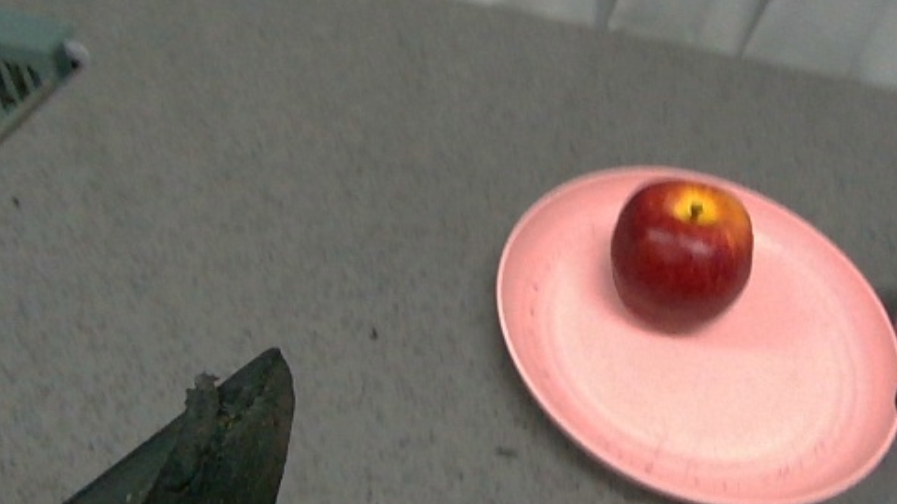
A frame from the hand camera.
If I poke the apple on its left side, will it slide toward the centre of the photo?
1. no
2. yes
1
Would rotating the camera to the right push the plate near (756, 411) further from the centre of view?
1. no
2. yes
1
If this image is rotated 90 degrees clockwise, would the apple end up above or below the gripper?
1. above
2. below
2
